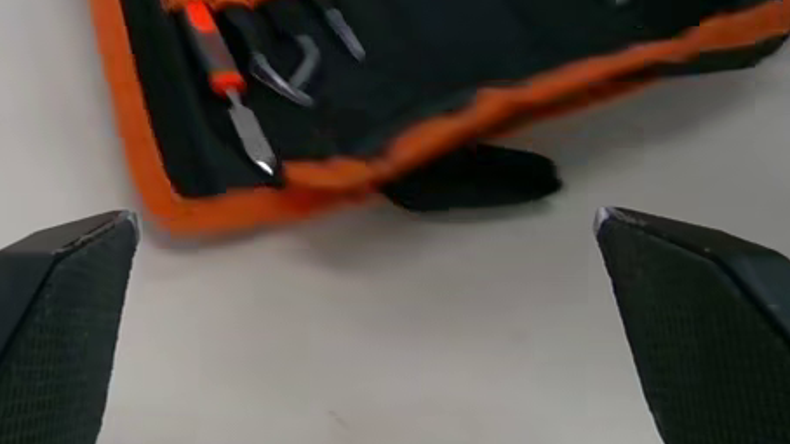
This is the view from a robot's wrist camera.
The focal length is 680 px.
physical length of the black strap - 4.5 centimetres
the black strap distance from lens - 18.1 centimetres
